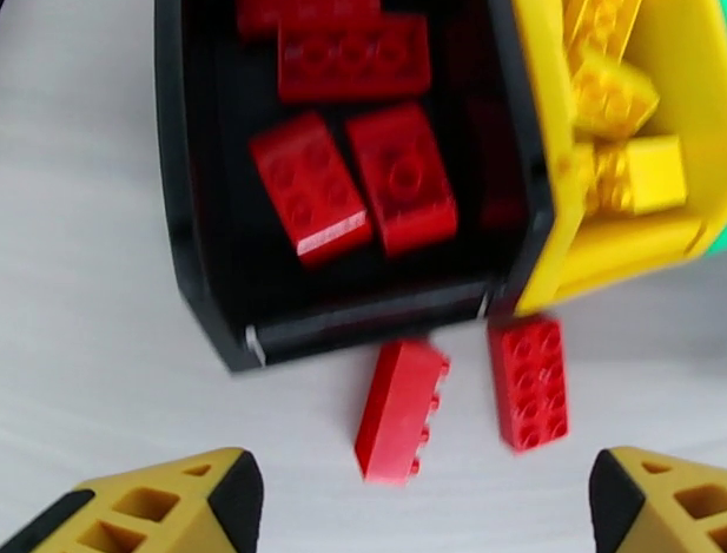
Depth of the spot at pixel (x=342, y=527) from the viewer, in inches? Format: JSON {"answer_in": 9}
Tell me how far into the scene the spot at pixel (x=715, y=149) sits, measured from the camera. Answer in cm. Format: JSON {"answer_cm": 18}
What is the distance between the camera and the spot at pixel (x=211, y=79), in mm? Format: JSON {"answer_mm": 186}
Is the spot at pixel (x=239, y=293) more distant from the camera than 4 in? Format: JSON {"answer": true}
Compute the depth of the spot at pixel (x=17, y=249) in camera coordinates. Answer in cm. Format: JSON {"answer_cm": 19}
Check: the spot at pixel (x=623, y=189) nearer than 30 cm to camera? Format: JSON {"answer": true}
